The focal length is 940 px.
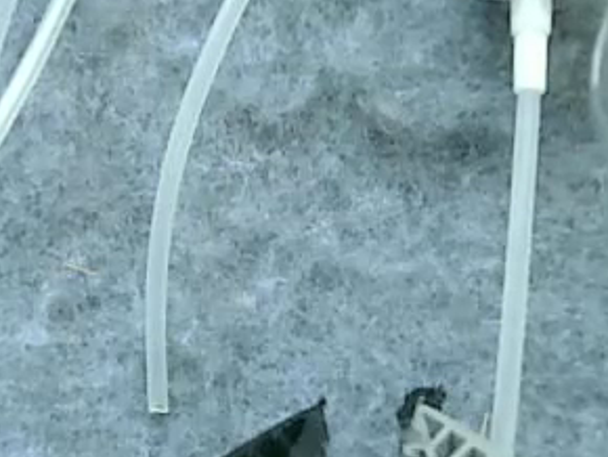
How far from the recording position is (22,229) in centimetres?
15.4

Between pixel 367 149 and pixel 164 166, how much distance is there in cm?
3.2

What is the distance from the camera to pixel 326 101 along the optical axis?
14.2cm

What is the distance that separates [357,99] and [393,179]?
0.013m

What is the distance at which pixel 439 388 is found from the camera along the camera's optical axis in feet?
0.436

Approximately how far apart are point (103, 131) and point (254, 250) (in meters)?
0.032

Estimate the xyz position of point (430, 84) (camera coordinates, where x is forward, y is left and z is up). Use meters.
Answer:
(0.137, -0.018, 0.021)

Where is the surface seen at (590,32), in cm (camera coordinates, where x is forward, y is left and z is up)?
(13.3, -4.0, 2.7)

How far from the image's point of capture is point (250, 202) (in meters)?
0.143

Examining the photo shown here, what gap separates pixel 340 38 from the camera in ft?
0.466

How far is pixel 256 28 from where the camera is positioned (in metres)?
0.146

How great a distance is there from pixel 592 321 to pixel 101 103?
82 mm

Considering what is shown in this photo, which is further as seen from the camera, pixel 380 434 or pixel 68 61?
pixel 68 61

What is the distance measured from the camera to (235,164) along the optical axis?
14.5 cm

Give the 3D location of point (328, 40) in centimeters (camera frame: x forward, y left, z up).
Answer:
(14.3, -0.4, 2.8)

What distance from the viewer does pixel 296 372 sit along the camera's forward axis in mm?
139

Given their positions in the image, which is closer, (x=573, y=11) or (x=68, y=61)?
(x=573, y=11)

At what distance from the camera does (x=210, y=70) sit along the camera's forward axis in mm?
147
